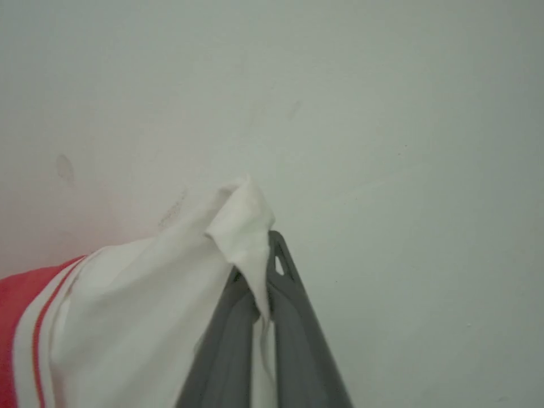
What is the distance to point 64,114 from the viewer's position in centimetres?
13.9

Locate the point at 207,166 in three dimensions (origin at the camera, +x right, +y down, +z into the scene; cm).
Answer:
(-3.5, -2.0, 15.0)

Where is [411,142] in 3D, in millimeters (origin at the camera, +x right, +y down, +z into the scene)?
(75, -33, 152)

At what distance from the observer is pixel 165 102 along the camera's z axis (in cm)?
14.0

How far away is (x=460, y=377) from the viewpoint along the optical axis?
0.198 metres

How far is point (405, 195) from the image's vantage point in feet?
0.525

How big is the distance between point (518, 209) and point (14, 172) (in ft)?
0.949

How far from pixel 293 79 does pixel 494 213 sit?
141 mm

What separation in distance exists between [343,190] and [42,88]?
0.166m

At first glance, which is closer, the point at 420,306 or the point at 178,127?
the point at 178,127

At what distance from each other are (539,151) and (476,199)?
0.144ft

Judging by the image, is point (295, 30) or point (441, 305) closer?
point (295, 30)

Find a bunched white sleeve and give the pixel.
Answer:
[141,318]

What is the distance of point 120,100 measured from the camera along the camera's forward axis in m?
0.139

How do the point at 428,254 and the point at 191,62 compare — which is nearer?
the point at 191,62

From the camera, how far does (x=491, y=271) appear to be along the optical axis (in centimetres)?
17.6

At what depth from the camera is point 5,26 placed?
12.6cm

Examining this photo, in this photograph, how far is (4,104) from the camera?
136mm
